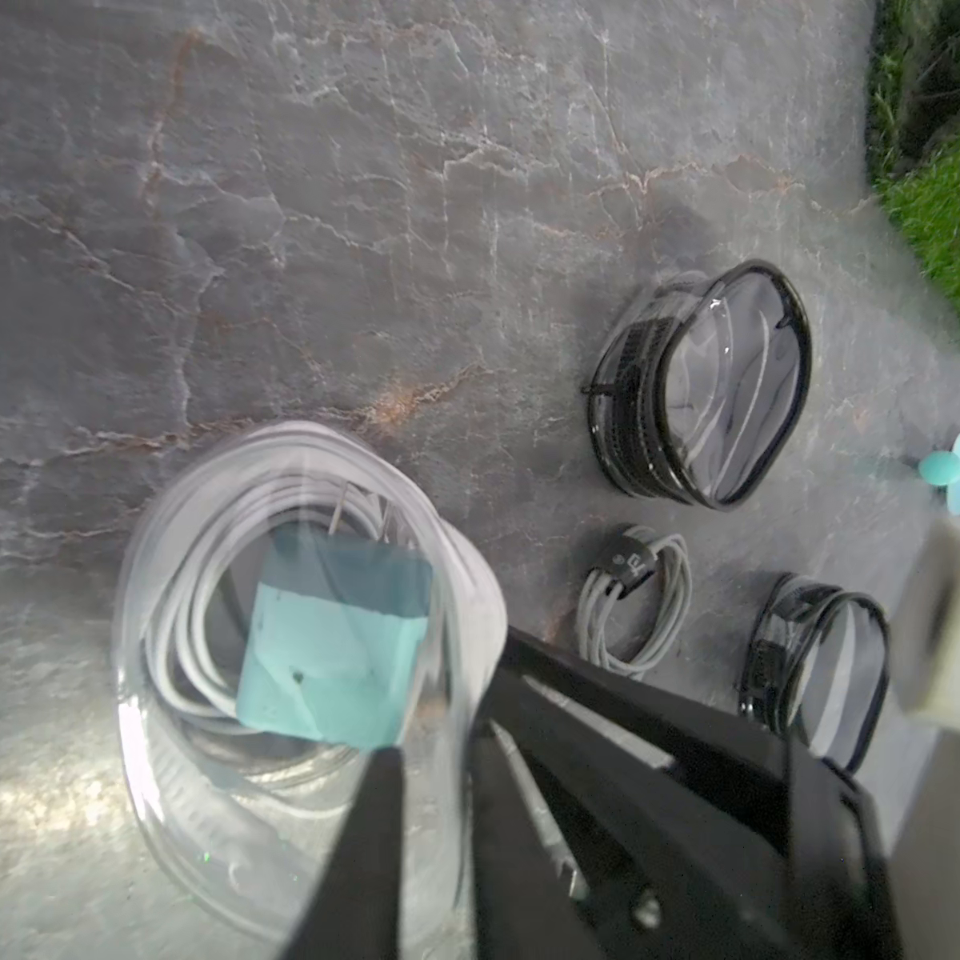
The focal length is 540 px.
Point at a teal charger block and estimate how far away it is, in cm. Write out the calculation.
Position in the image: (355, 691)
Edges: (251, 621), (418, 654)
Apparent size = sqrt((418 - 251)^2 + (654 - 621)^2) = 170 px
Real size ≈ 3.8 cm
Depth = focal length * real size / apparent size = 540 * 3.8 / 170 = 12.1 cm
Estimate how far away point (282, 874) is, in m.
0.138
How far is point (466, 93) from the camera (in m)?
0.178
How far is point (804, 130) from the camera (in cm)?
30.4
